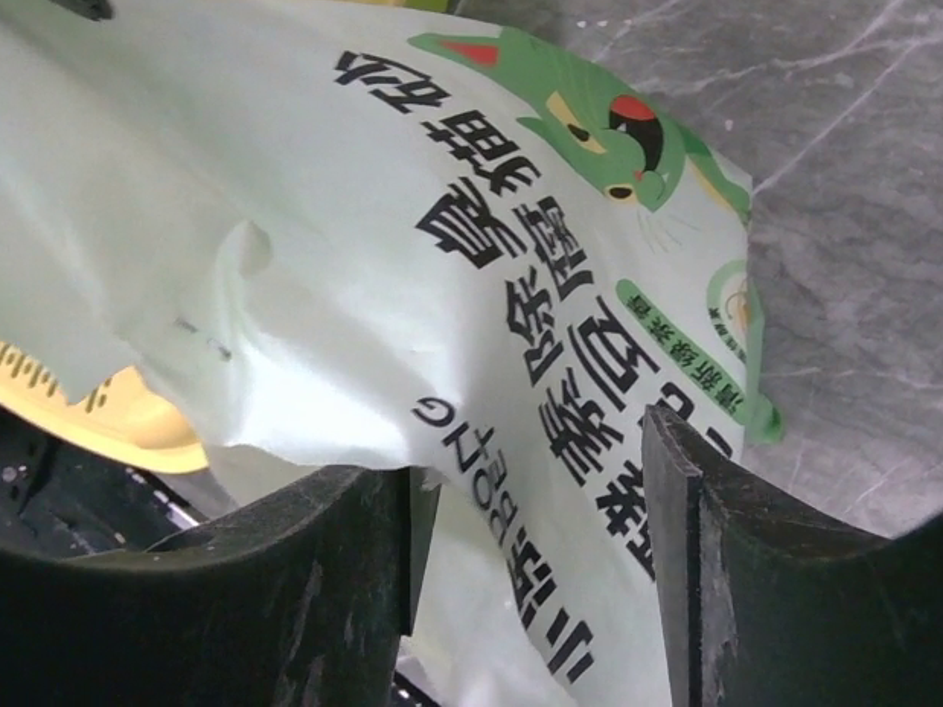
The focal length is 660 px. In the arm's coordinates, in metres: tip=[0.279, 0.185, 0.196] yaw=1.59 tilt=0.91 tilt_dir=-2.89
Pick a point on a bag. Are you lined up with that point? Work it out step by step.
Bag: pixel (352, 212)
Where the gripper would land if lowered vertically: (542, 421)
Gap right in the image ~ -0.031 m
Gap up in the image ~ 0.044 m
Image right, in the arm's axes = (cos(yaw), sin(yaw)) = (cos(1.59), sin(1.59)) = (-0.019, 1.000)
Image up, in the arm's axes = (-sin(yaw), cos(yaw)) = (-1.000, -0.019)
Move = gap right * image right + gap up * image up = -0.031 * (-0.019, 1.000) + 0.044 * (-1.000, -0.019) = (-0.043, -0.032) m
Target = tip + move = (0.279, 0.185) + (-0.043, -0.032) = (0.236, 0.153) m
Distance to move = sqrt((-0.043)**2 + (-0.032)**2) = 0.054 m
Lined up (within 0.02 m)? 0.054 >= 0.02, so no
